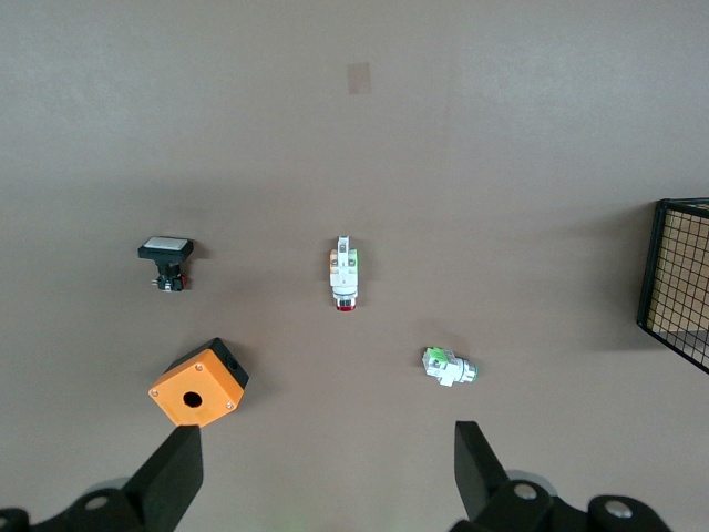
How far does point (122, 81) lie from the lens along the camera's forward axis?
1.460 ft

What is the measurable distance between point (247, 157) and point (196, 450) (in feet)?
1.24

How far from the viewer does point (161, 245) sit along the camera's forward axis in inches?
18.61

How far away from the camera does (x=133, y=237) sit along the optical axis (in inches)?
19.58

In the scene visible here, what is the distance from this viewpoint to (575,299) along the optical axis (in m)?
0.52

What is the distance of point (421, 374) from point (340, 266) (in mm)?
189

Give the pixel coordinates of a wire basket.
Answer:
(675, 277)

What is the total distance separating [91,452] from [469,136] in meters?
0.65

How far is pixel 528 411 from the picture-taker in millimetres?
570

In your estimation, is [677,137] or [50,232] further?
[50,232]

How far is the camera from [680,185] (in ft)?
1.57

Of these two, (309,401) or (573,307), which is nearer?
(573,307)

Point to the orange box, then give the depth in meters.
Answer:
(198, 382), 0.483 meters

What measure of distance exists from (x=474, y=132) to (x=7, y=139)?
0.51 metres

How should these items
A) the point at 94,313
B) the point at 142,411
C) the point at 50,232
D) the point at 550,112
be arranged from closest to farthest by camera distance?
the point at 550,112
the point at 50,232
the point at 94,313
the point at 142,411

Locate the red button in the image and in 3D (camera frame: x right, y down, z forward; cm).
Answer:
[343,275], at (-1.6, 0.5, 47.5)

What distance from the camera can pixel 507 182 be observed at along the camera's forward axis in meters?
0.48

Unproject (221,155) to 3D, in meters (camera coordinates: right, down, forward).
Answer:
(-0.150, -0.126, 0.469)

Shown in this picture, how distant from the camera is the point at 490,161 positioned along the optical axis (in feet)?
1.54

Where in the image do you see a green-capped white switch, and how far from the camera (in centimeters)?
(448, 367), 50.9 centimeters

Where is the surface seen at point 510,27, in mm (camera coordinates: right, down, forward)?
(153, -246, 429)
